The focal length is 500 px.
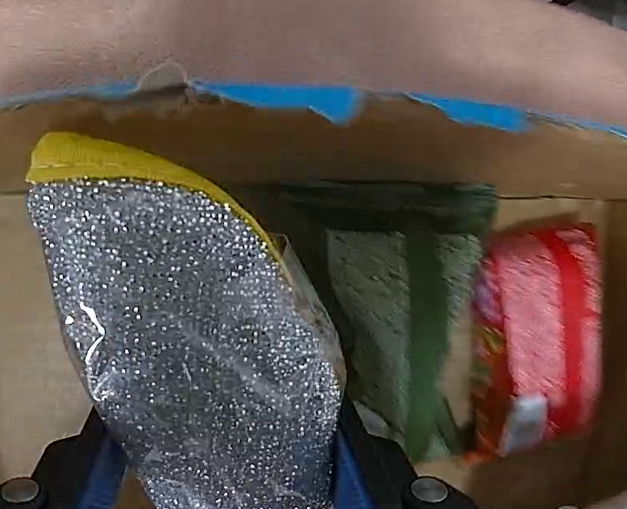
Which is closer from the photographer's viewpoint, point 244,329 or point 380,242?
point 244,329

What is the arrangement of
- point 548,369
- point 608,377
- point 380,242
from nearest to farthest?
point 380,242
point 548,369
point 608,377

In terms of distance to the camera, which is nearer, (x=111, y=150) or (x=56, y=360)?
(x=111, y=150)

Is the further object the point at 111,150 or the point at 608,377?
the point at 608,377

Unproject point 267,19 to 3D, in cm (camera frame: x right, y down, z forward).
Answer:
(-1.6, -9.9, 19.2)

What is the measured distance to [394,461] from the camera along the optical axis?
0.09 metres

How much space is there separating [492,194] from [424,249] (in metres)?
0.04

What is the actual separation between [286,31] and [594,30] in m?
0.19

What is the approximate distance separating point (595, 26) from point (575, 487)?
0.26 metres

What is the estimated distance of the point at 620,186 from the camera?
174mm

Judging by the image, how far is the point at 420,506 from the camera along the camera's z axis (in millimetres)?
74

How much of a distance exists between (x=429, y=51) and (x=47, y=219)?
0.610 feet

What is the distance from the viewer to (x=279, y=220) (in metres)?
0.17

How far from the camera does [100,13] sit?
0.575 ft

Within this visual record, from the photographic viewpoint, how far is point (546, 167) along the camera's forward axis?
0.14 meters

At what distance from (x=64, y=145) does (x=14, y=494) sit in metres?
0.06

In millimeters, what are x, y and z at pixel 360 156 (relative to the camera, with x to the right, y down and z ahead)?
(13, -25, 127)

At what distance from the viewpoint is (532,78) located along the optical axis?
0.731 ft

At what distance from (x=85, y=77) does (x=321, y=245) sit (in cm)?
11.7

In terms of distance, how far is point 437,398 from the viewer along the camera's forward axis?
16.5 centimetres

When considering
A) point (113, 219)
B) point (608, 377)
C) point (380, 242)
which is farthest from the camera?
point (608, 377)

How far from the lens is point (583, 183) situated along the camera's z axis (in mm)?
169

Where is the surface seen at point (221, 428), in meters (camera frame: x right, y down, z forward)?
(-0.017, 0.034, 0.092)
